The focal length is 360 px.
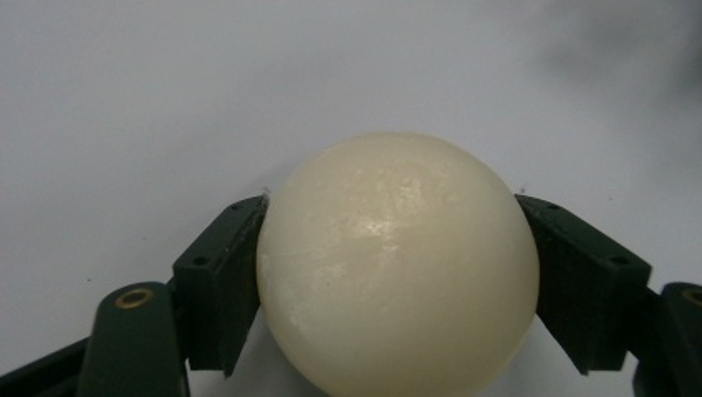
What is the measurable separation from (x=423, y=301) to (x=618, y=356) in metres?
0.040

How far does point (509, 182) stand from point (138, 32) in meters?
0.159

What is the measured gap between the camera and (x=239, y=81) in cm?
14.0

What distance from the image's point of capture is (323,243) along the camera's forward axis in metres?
0.073

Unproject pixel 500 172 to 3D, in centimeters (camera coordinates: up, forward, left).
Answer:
(0.9, 12.7, -5.3)

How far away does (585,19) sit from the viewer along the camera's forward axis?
163 mm

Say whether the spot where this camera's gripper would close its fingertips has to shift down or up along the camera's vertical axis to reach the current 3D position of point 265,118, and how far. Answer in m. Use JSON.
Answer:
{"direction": "up", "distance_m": 0.037}

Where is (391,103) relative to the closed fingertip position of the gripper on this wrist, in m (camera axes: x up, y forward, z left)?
(0.044, 0.025, -0.006)

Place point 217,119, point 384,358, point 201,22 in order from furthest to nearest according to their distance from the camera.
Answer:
1. point 201,22
2. point 217,119
3. point 384,358

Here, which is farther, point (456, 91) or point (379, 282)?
point (456, 91)

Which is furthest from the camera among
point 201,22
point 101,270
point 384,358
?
point 201,22

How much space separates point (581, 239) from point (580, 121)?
8.6 centimetres

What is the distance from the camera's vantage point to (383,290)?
6.8 centimetres

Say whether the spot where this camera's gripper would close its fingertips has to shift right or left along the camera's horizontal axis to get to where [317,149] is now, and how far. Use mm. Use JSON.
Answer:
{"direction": "left", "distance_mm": 22}

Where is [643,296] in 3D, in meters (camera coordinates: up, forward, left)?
(-0.018, 0.065, -0.053)

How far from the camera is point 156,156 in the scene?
0.125 m

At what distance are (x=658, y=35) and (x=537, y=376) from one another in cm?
16.2

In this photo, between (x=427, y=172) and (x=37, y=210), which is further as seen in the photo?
(x=37, y=210)

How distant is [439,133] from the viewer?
13.3 centimetres

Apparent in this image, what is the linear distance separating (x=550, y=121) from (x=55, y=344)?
17.8cm

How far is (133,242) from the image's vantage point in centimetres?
11.2

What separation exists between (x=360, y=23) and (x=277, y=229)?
11.5cm

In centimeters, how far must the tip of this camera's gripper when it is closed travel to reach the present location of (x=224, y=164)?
5.8

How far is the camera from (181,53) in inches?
5.69

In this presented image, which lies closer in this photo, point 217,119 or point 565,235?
point 565,235

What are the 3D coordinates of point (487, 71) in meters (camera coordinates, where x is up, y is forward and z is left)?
(0.052, 0.147, -0.056)

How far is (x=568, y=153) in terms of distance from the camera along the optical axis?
0.434 feet
